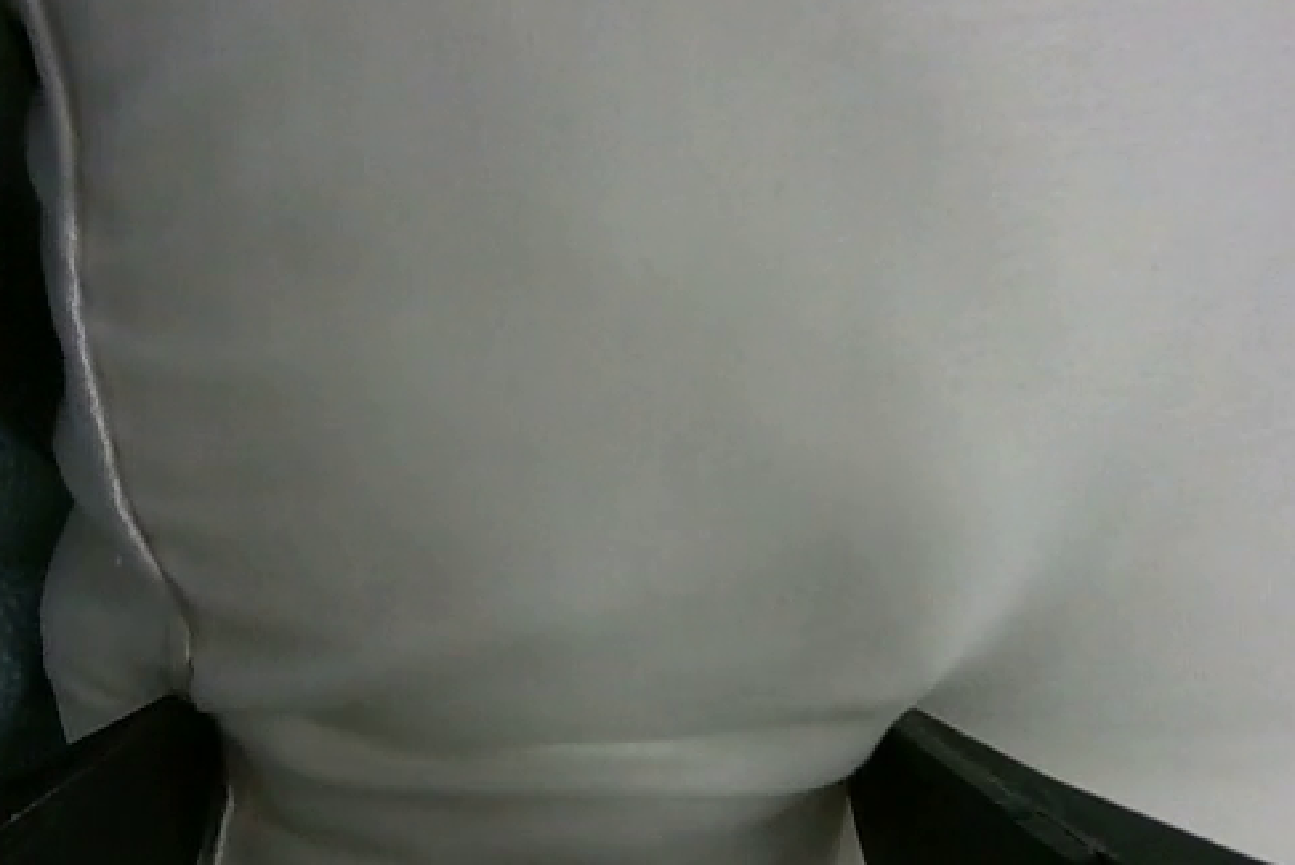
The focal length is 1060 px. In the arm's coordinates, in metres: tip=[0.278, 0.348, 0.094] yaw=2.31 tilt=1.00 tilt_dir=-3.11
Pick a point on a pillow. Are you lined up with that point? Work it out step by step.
Pillow: at (618, 334)
Going straight down, the gripper lands at: (509, 704)
Offset right in the image ~ -0.016 m (measured in the arm's xy plane; from this camera angle, the point appears right of the landing spot)
Offset up in the image ~ 0.050 m
Image right, in the arm's axes = (cos(yaw), sin(yaw)) = (cos(2.31), sin(2.31)) = (-0.674, 0.739)
Image up, in the arm's axes = (-sin(yaw), cos(yaw)) = (-0.739, -0.674)
Move = offset right * image right + offset up * image up = -0.016 * (-0.674, 0.739) + 0.050 * (-0.739, -0.674) = (-0.026, -0.046) m
Goal = tip + move = (0.278, 0.348) + (-0.026, -0.046) = (0.252, 0.302) m
Distance to move = sqrt((-0.026)**2 + (-0.046)**2) = 0.053 m
Lined up (within 0.02 m)? 0.053 >= 0.02, so no
